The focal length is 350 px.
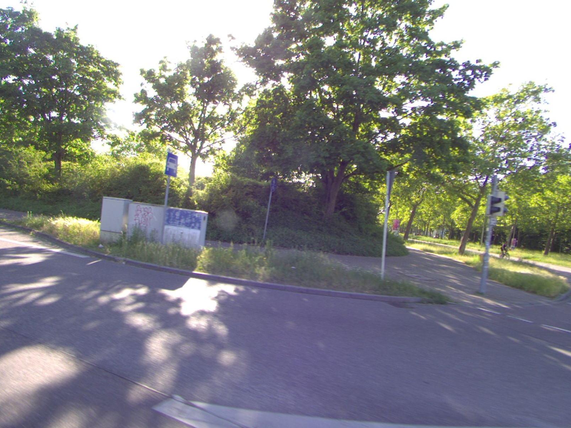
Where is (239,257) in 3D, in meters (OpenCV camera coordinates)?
(-1.32, 1.19, 9.95)

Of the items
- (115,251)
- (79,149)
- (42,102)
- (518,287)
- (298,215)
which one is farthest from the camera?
(79,149)

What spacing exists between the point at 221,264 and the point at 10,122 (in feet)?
70.6

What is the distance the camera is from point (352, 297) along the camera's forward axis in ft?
26.2

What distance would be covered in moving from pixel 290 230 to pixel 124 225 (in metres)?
8.13

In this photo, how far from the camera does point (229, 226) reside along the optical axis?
15.8 metres

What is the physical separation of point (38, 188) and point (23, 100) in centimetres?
503

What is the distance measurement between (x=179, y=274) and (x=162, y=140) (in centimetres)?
1060

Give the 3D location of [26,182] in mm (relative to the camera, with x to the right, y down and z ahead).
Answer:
(-15147, -1761, 19966)

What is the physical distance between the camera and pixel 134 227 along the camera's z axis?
33.0 feet

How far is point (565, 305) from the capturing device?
1097 cm

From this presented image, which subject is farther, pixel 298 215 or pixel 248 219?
pixel 298 215

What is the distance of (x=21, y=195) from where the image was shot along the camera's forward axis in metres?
19.7

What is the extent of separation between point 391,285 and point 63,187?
19425 mm

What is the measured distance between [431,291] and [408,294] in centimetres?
77

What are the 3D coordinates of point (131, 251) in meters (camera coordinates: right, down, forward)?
(-4.02, 0.94, 8.97)

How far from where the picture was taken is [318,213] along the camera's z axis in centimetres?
2031

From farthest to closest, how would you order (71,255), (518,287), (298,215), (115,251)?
(298,215) → (518,287) → (115,251) → (71,255)

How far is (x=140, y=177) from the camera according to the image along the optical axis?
18826 millimetres

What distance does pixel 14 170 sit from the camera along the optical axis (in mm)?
22903

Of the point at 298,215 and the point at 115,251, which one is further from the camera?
the point at 298,215

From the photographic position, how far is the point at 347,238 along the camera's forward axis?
59.2 feet
